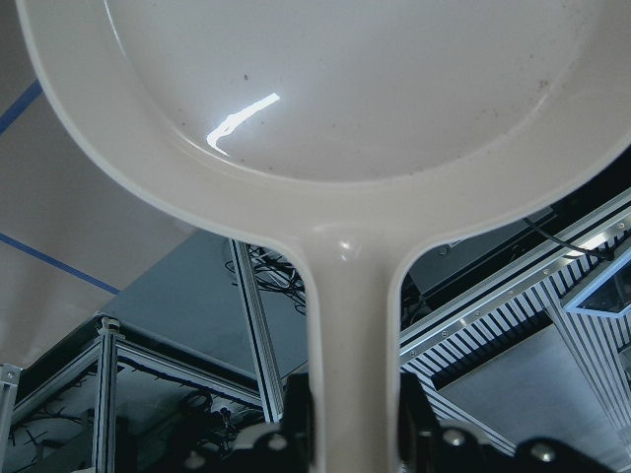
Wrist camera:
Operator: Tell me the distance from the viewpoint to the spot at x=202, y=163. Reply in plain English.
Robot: Maybe 20.8 centimeters.
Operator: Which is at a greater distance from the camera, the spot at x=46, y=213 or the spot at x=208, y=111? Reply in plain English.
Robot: The more distant is the spot at x=46, y=213.
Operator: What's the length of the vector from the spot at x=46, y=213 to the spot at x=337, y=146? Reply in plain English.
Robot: Roughly 42.8 centimeters in a straight line.
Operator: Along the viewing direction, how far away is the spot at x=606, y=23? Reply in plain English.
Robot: I'd estimate 17.8 centimeters.
